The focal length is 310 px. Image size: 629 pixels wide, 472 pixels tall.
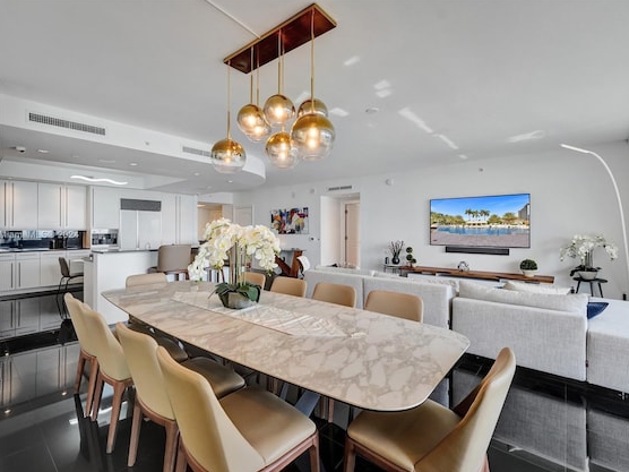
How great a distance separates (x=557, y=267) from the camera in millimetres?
5214

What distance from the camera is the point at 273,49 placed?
2.20 metres

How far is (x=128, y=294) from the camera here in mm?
2561

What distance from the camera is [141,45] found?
2.13 meters

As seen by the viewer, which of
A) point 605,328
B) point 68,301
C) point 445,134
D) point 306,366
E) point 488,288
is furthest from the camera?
point 445,134

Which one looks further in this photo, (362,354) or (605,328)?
(605,328)

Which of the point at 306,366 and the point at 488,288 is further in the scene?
the point at 488,288

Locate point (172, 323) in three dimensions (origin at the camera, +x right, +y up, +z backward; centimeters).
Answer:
(-88, -54, -186)

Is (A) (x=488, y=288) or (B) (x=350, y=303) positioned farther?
(A) (x=488, y=288)

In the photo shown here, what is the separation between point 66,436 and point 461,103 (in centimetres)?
430

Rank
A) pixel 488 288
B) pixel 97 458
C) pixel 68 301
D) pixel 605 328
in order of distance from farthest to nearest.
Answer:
pixel 488 288 > pixel 605 328 > pixel 68 301 > pixel 97 458

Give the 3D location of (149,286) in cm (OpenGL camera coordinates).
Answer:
(-163, -50, -295)

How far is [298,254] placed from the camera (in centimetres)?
780

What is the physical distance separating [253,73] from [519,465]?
10.6ft

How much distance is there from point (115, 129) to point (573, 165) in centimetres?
664

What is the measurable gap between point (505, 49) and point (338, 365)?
2.48 metres

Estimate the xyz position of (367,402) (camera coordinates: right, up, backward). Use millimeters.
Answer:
(176, -569, -1071)

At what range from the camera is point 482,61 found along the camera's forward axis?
8.11 ft

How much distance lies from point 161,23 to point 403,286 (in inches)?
126

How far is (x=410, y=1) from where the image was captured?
71.6 inches

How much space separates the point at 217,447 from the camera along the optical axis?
1.03m

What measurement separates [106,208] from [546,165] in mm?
8584

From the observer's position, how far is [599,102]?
10.8 ft
